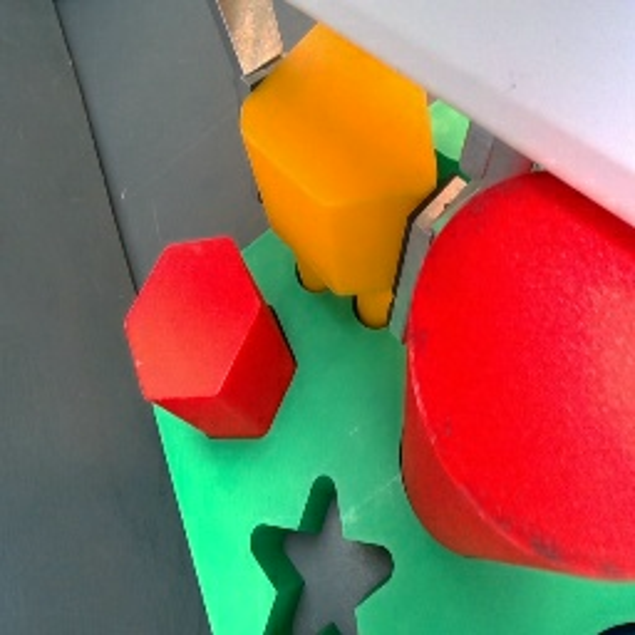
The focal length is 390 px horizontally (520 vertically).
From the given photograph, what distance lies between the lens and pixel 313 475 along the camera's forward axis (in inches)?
6.38

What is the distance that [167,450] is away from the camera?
0.587 ft

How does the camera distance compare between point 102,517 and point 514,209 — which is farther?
point 102,517

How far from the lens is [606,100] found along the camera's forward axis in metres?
0.055

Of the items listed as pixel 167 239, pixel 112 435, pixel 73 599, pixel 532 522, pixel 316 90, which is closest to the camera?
pixel 532 522

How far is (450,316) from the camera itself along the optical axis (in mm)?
68

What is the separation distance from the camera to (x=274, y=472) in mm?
166

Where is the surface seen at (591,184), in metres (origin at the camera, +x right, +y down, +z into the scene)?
(0.045, -0.016, 0.061)

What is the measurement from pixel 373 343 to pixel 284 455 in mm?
54

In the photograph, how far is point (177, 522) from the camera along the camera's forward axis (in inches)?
7.74

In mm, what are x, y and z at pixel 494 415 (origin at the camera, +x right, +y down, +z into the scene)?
(30, 11, 62)

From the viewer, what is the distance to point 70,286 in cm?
23.2

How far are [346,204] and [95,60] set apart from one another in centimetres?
36.0

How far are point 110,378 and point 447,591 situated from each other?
186 mm

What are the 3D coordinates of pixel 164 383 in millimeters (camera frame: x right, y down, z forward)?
(-50, 16, 133)

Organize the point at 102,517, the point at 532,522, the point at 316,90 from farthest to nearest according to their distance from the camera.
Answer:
the point at 102,517 > the point at 316,90 > the point at 532,522

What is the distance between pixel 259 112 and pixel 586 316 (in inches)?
4.32

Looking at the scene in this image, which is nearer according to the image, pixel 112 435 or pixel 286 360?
pixel 286 360

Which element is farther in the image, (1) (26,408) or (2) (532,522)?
(1) (26,408)

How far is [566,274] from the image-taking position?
0.065m

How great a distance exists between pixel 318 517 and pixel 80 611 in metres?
0.103

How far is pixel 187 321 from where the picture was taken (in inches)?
5.43
